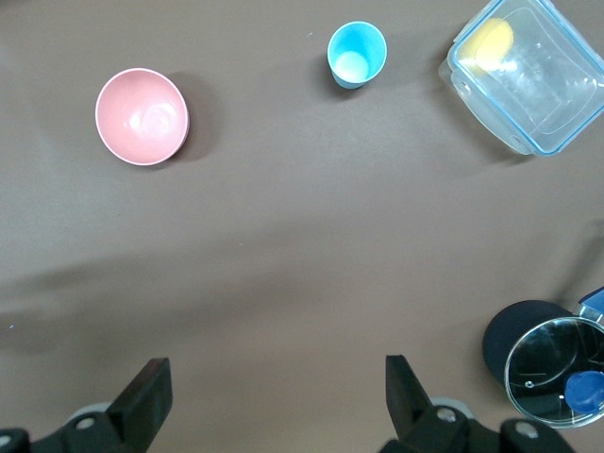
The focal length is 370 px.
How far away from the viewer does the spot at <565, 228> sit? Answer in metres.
Approximately 0.572 m.

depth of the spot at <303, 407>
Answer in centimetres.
Approximately 63.6 cm.

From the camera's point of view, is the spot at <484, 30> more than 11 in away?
Yes.

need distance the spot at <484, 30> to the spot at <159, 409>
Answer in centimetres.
Approximately 56.4 cm.

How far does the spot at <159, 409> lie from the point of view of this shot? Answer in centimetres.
Approximately 13.8 cm.

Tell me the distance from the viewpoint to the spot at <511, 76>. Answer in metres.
Approximately 0.488 m.

